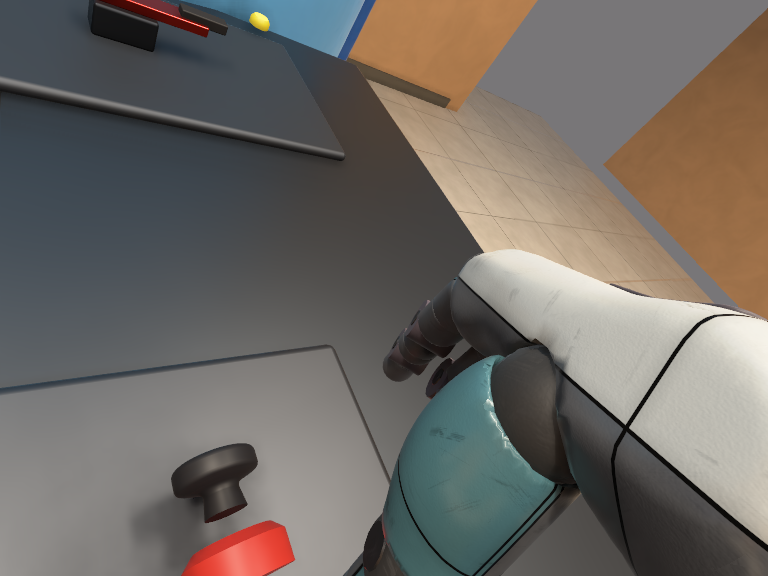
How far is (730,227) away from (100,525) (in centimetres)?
746.2

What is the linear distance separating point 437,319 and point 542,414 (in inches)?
3.96

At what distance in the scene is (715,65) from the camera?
592.5 centimetres

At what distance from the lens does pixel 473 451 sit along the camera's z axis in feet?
0.303

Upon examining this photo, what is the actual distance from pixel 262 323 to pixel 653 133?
774.2 centimetres

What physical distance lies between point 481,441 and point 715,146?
7.661 metres

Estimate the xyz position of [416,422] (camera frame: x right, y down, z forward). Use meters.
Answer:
(0.008, 0.034, 0.110)

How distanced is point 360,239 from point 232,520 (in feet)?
1.239

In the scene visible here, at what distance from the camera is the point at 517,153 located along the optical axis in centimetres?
472.6

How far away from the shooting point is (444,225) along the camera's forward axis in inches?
29.12

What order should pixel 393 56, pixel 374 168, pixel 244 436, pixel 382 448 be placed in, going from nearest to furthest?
pixel 244 436
pixel 382 448
pixel 374 168
pixel 393 56

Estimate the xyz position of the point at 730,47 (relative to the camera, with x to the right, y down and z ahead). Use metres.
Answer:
(4.635, -3.217, 5.800)

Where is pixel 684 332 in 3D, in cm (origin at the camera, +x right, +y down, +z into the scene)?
(5.1, 0.7, 7.3)

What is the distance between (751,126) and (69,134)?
7.567 metres

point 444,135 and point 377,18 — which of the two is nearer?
point 377,18

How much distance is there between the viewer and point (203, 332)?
14.76 inches

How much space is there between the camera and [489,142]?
4.423m

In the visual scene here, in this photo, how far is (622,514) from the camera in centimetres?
7.0

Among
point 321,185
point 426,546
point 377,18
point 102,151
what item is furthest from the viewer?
point 377,18

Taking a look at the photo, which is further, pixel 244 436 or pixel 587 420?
pixel 244 436

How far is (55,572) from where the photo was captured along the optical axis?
0.225 m

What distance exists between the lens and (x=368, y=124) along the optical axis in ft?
2.738

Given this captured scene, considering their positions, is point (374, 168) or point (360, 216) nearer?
point (360, 216)
